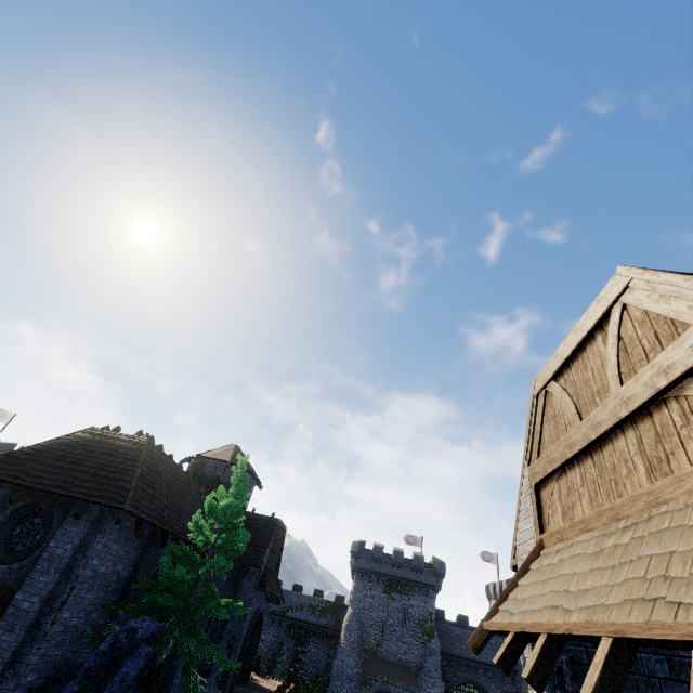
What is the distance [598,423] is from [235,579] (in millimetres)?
23634

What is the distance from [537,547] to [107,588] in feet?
49.3

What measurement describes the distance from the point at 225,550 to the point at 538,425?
14482 mm

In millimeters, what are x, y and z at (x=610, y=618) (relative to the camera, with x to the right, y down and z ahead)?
(2397, 2476, 3150)

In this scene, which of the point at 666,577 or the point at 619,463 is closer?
the point at 666,577

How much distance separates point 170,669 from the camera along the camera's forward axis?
36.2 feet

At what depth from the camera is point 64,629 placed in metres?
11.2

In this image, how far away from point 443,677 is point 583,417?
50649 millimetres

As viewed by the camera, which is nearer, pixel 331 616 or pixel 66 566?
pixel 66 566

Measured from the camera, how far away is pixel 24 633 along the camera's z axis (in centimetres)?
1045

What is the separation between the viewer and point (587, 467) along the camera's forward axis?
5145mm

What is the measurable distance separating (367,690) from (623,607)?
157 feet

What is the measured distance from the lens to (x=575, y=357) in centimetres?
596

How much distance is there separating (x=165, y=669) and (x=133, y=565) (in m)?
4.52

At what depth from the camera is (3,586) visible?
11.4 meters

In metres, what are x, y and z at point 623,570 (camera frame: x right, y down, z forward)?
(2.78, 2.24, 3.48)

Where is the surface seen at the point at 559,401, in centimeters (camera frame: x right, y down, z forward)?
(387, 99, 630)

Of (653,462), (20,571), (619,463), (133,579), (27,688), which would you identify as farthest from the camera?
(133,579)

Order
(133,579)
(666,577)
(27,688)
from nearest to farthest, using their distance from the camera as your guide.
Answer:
(666,577) < (27,688) < (133,579)

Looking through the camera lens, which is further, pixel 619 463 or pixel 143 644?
pixel 143 644

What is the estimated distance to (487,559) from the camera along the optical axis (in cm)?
5141

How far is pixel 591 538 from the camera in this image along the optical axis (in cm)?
456

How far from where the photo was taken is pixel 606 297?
5.16 meters
